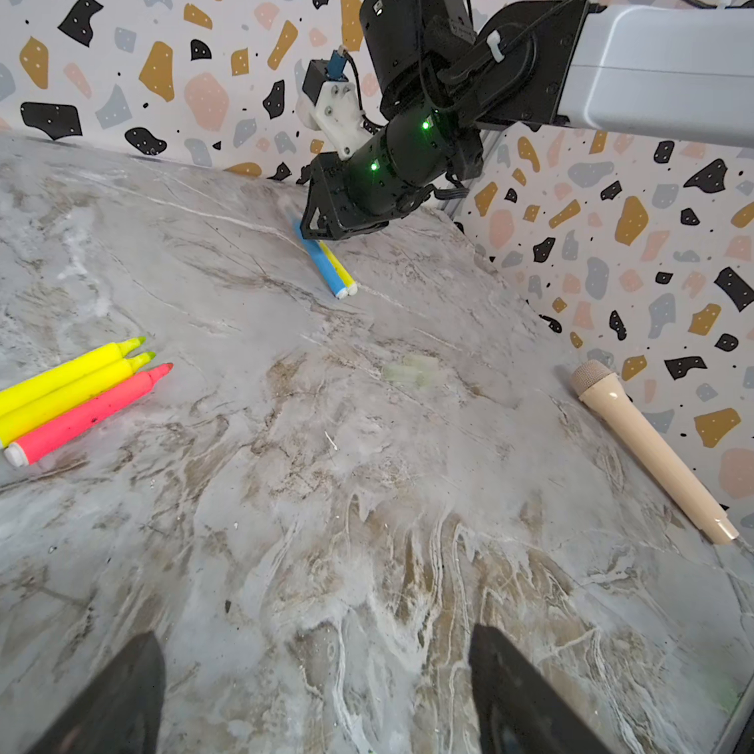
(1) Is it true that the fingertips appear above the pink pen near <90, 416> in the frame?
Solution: no
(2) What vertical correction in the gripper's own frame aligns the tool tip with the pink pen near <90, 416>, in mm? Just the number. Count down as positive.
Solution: 48
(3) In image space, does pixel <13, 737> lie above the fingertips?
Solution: no
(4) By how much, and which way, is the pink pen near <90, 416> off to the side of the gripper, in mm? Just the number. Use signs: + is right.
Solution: -144
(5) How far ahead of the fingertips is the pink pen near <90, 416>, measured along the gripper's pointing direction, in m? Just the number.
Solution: 0.193
